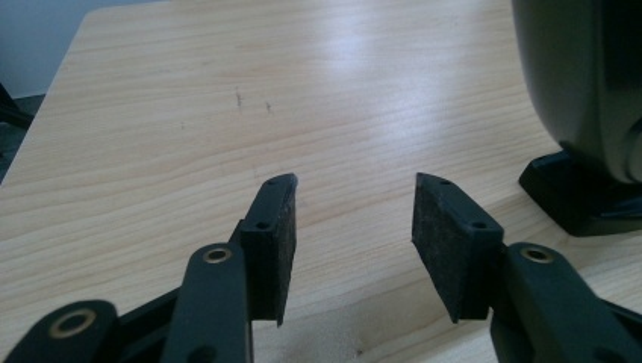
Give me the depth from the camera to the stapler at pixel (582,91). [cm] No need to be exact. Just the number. 10
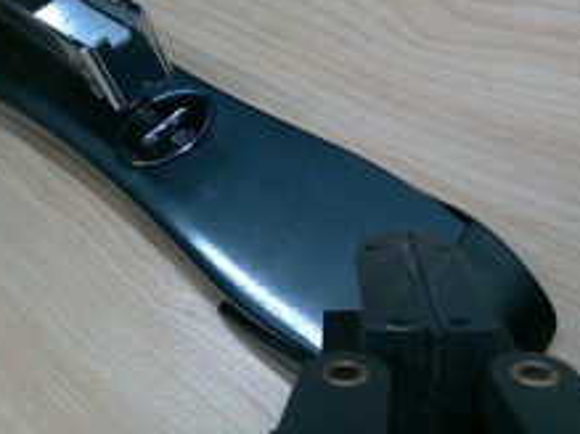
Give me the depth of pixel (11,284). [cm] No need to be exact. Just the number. 16
